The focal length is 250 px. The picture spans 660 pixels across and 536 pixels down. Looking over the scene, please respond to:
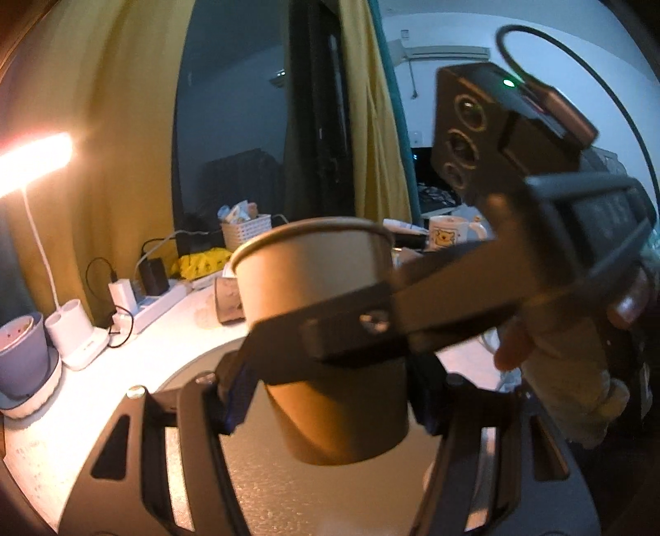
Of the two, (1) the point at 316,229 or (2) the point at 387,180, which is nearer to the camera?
(1) the point at 316,229

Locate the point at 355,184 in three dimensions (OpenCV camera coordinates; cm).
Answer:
(12.9, -39.4, 116.1)

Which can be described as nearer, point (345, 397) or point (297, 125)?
point (345, 397)

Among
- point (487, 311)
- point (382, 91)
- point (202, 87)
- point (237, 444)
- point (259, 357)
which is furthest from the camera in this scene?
point (382, 91)

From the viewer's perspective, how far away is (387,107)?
3.554 feet

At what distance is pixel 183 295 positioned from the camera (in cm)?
45.4

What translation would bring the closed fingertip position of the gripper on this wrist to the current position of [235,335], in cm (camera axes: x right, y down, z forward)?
(-12.9, 6.1, 19.6)

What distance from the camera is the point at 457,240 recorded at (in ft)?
1.687

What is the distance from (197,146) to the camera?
25.53 inches

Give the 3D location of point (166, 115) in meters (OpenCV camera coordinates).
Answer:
(-0.318, -0.297, 0.354)

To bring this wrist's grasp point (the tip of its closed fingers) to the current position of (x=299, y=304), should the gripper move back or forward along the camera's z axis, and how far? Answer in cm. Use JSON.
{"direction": "back", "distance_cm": 5.6}

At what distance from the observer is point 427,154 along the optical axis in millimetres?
1670

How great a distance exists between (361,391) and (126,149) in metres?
0.508

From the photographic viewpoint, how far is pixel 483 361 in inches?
8.98

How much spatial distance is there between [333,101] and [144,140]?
98.5 cm

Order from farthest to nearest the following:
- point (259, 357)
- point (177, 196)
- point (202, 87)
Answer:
point (202, 87) → point (177, 196) → point (259, 357)

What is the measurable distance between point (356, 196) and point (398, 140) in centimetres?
37.5

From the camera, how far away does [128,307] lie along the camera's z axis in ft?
1.069

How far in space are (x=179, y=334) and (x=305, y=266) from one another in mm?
353

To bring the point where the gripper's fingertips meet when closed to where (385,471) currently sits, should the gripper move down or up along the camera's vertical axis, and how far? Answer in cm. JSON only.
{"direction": "down", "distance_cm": 11.3}

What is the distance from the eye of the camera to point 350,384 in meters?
0.069

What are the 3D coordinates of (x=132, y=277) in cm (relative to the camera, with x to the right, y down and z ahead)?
(-37.3, 2.1, 37.4)

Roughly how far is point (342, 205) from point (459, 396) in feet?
3.909

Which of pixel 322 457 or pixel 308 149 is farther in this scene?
pixel 308 149

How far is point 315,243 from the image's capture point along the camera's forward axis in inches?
2.90

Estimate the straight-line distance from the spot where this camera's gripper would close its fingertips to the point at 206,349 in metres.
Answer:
0.242

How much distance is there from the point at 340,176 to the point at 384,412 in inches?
46.85
